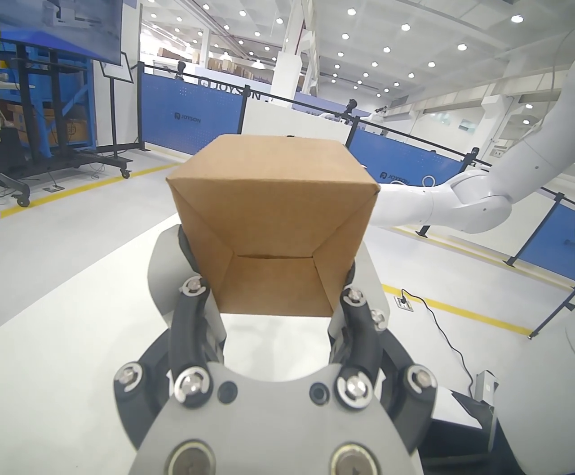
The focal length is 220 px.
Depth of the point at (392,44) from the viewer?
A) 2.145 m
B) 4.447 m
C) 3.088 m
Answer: B
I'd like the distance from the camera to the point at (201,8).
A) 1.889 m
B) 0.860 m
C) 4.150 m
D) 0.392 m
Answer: C
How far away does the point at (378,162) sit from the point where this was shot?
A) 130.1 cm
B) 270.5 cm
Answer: B
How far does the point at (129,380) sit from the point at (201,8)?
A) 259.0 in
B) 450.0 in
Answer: A
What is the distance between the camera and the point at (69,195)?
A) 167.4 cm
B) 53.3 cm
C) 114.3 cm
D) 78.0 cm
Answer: A
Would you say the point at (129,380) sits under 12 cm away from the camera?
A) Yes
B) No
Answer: A
